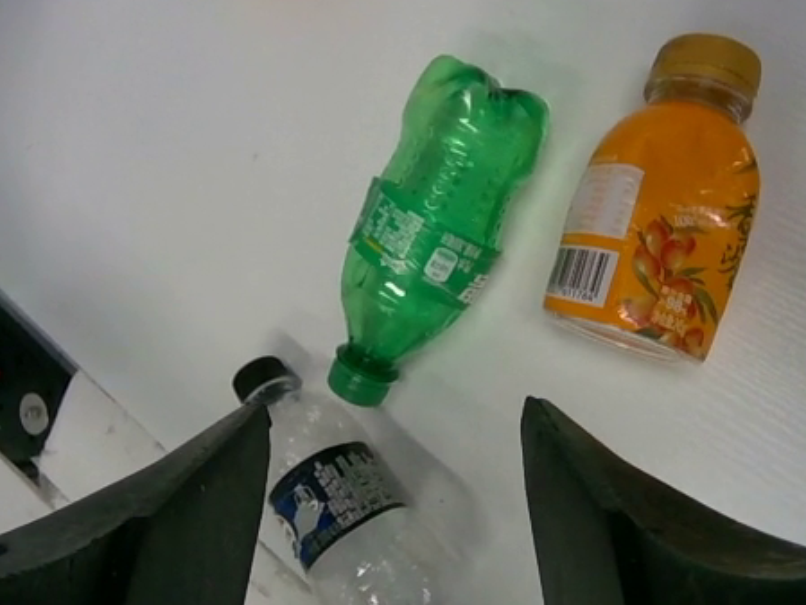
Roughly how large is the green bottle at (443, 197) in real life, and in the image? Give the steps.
True size ≈ 15.5 cm
Endpoints: (360, 404), (491, 79)
Size in the image = √((491 − 360)² + (404 − 79)²) = 350 px
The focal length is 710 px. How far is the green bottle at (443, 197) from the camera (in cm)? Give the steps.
Distance = focal length × true size / size in the image = 710 × 15.5 / 350 = 31.4 cm
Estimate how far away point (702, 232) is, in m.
0.24
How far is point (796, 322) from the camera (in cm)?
27.7
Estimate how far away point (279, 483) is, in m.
0.33
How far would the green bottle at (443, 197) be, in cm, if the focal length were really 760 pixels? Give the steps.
Distance = focal length × true size / size in the image = 760 × 15.5 / 350 = 33.7 cm
